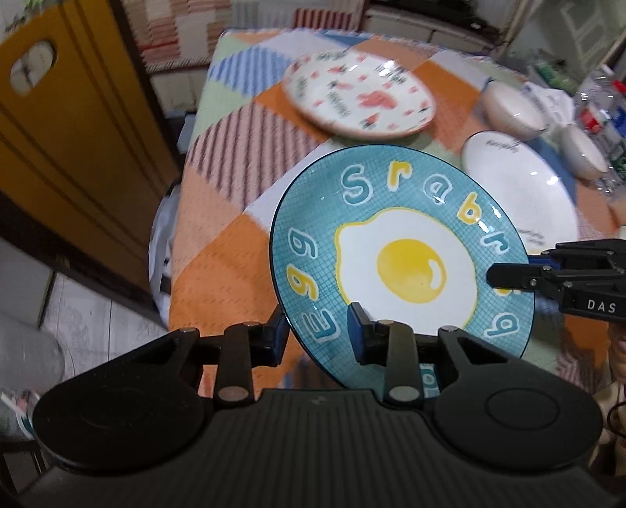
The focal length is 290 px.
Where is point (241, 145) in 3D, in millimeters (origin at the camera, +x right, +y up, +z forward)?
(-83, 106, 307)

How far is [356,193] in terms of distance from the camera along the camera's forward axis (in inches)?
8.00

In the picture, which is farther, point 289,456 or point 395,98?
point 395,98

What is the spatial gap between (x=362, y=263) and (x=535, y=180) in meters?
0.318

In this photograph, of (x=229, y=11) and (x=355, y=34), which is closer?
(x=355, y=34)

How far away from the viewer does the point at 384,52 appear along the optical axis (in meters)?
0.463

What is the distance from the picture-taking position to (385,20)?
1030 mm

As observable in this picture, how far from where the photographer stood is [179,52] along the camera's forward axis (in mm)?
1026

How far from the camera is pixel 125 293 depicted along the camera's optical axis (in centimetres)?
38.0

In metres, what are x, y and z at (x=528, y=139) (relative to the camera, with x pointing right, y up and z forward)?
(0.331, 0.158, 0.346)

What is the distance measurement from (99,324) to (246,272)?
3.340 feet

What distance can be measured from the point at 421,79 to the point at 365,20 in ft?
3.060

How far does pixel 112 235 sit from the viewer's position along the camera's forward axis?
15.03 inches

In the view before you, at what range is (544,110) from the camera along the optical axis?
407 millimetres

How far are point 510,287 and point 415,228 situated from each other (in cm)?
8.8

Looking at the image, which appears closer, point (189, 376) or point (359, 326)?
point (189, 376)

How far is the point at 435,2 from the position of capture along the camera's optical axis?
39.15 inches

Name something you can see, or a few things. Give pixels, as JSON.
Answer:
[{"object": "yellow-brown cabinet", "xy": [67, 129]}]
